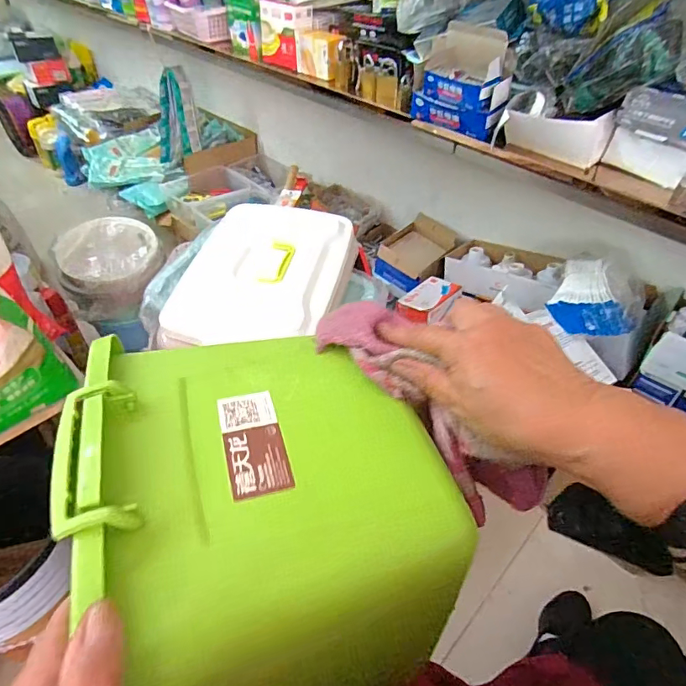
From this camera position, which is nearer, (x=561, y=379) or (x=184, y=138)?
(x=561, y=379)

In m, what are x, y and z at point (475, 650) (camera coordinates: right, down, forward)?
(0.284, 0.657, 1.007)

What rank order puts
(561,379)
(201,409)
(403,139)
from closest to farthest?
(561,379), (201,409), (403,139)

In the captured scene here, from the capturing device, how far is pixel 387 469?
29.6cm

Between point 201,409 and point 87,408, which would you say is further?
point 201,409

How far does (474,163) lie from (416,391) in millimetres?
1128

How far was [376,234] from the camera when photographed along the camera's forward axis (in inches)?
61.19

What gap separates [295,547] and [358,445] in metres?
0.073

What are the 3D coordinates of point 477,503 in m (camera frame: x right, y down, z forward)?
(0.097, 0.116, 0.341)

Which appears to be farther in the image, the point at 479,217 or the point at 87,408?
the point at 479,217

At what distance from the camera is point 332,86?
106.4cm

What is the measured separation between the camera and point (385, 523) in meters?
0.279

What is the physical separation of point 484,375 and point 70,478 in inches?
9.23

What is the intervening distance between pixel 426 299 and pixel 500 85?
1.517 feet

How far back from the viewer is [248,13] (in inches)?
45.56

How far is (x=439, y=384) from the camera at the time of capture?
1.021 ft

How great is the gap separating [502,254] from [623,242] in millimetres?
317

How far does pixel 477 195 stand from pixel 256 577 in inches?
50.00

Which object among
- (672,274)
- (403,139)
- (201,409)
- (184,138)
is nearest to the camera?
(201,409)

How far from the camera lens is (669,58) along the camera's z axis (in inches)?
26.98

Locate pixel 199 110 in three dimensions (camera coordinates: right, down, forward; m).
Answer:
(-0.549, -0.889, 1.802)

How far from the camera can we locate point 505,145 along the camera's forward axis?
84.9 cm

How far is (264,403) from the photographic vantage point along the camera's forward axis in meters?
0.324
